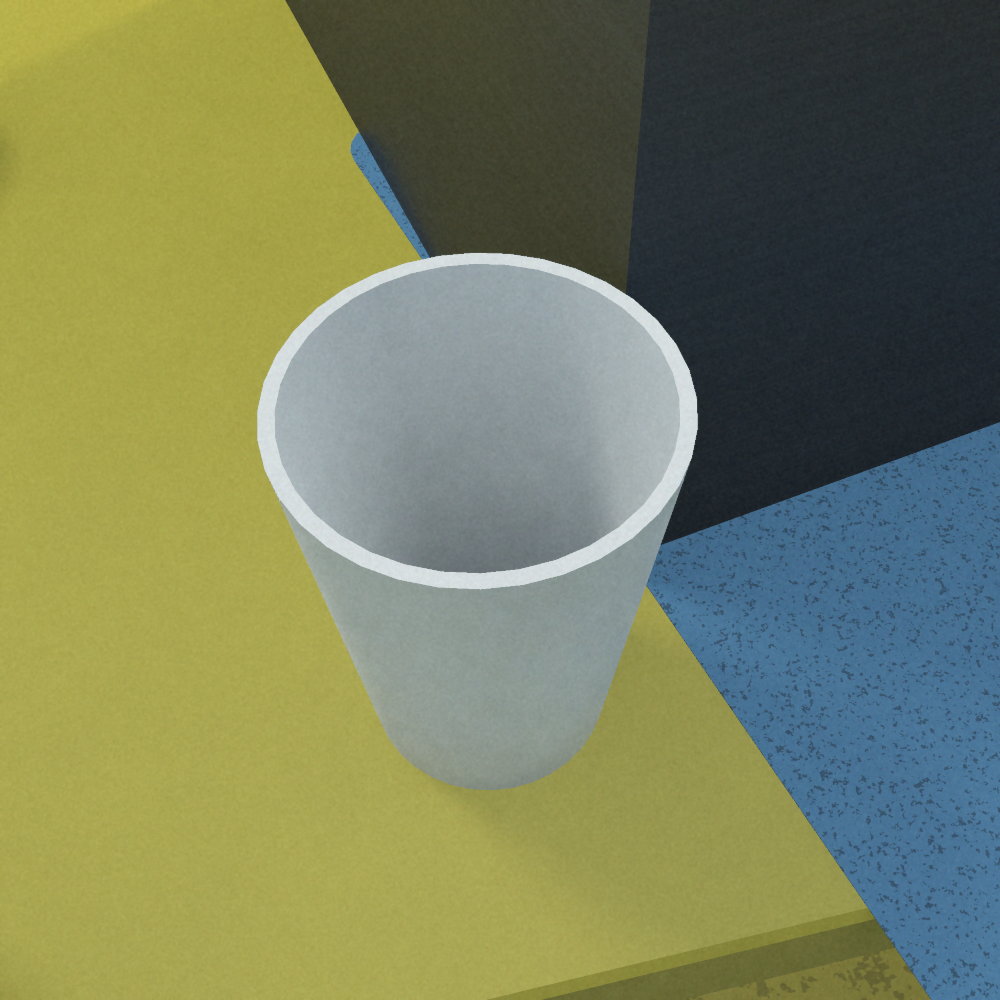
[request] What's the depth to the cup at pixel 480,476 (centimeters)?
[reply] It's roughly 30 centimetres from the lens.
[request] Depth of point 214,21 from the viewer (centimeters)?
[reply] I'd say 47 centimetres.
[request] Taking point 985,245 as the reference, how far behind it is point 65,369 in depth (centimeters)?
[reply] 8 centimetres behind.
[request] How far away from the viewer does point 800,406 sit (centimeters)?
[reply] Maybe 31 centimetres.
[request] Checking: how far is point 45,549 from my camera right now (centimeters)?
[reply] It's roughly 34 centimetres from the lens.
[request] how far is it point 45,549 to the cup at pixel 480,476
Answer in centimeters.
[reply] ~12 centimetres
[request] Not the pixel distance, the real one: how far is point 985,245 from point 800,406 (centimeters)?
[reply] It's about 5 centimetres.
